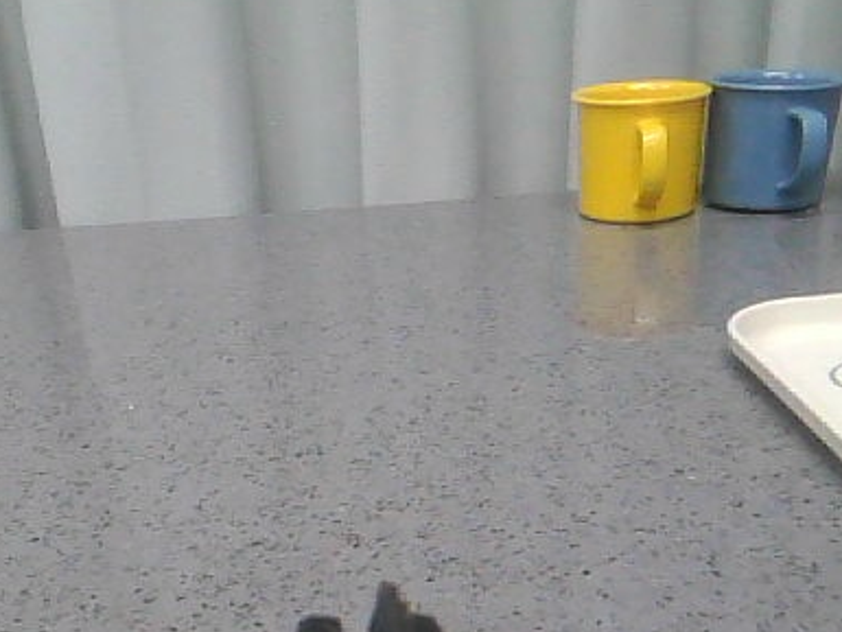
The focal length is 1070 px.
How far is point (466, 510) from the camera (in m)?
0.316
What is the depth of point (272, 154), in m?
0.702
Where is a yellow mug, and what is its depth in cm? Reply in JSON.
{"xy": [641, 125], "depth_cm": 57.8}
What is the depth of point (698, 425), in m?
0.360
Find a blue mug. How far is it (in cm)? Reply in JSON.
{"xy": [773, 119], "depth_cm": 58.2}
